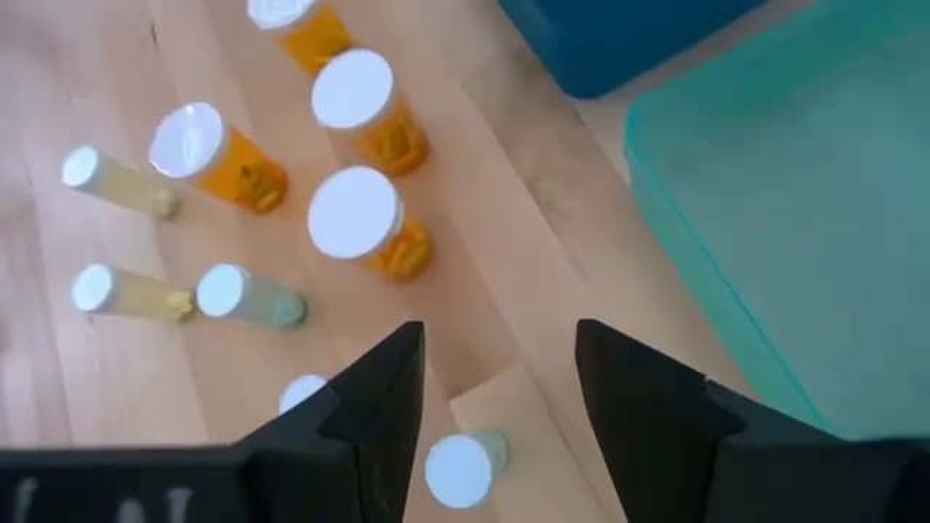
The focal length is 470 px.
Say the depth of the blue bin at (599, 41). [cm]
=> 21.4 cm
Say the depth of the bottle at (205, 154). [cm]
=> 23.9 cm
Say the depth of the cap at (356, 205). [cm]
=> 20.6 cm
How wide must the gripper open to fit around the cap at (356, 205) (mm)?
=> 42 mm
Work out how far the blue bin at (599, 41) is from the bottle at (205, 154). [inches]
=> 7.9 in
